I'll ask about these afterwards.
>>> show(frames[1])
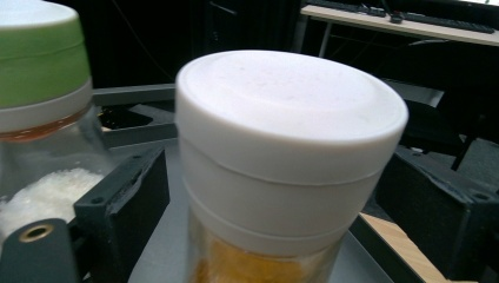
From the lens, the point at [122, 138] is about 0.318 m away.
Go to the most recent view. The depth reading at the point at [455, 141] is 1.073 m.
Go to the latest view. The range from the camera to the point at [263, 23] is 2.030 m.
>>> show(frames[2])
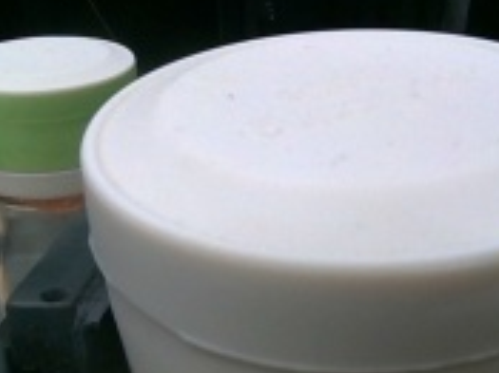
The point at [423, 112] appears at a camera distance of 0.067 m.
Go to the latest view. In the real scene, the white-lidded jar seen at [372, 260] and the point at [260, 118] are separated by 0.025 m, point to point.
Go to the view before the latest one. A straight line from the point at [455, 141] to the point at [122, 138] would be 1.278 m long.
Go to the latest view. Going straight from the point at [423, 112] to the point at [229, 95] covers 0.022 m.
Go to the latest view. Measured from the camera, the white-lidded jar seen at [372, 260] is 0.049 m away.
